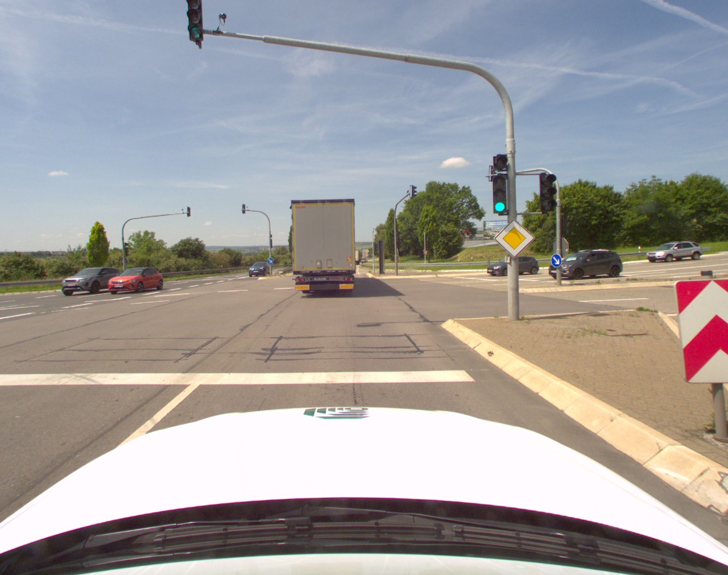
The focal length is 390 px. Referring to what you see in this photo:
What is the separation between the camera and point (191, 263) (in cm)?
5329

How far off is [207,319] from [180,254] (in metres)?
50.1

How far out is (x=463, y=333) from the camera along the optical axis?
7.80 meters

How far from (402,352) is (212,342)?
360cm

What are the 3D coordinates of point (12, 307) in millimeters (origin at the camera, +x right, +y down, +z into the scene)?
(-15600, 874, 16265)

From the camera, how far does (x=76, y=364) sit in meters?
5.76

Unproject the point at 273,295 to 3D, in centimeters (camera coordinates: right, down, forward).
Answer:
(-421, 33, 1785)

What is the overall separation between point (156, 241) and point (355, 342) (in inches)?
2969

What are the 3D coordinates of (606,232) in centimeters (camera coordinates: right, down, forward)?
(3070, -711, 5305)

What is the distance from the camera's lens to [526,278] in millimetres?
27004

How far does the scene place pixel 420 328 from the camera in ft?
29.1

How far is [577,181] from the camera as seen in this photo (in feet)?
182

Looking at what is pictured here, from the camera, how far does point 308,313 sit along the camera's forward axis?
11389mm

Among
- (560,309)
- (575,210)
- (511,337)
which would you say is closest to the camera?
(511,337)

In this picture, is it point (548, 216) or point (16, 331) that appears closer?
point (16, 331)

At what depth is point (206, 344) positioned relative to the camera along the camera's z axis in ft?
24.0

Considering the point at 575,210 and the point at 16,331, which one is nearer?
the point at 16,331

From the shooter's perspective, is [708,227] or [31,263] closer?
[31,263]

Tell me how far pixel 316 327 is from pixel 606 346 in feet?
17.7

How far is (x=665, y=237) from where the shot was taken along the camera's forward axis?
5207 cm

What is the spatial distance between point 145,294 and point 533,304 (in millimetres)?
18418

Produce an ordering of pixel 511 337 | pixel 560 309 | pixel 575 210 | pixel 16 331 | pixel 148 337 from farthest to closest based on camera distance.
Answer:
pixel 575 210, pixel 560 309, pixel 16 331, pixel 148 337, pixel 511 337

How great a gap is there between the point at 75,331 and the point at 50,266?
44289 mm
